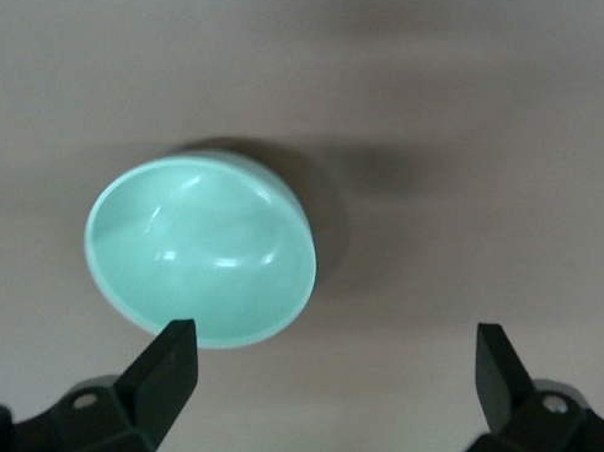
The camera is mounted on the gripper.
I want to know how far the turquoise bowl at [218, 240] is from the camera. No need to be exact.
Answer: 0.34 m
